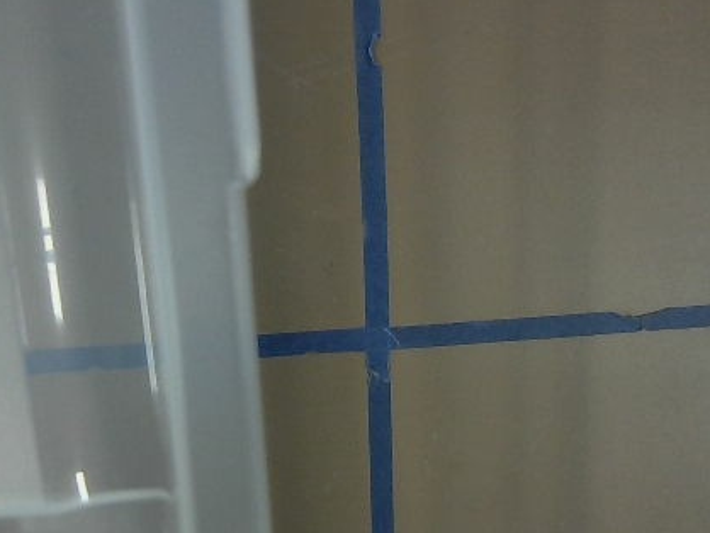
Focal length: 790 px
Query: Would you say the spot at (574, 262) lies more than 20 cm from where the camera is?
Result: Yes.
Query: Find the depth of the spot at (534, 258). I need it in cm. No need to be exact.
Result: 33 cm.
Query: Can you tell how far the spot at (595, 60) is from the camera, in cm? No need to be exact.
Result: 31 cm.
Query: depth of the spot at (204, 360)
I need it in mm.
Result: 317 mm.
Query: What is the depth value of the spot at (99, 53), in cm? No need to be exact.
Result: 29 cm.
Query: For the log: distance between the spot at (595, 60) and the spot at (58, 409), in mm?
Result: 254 mm.
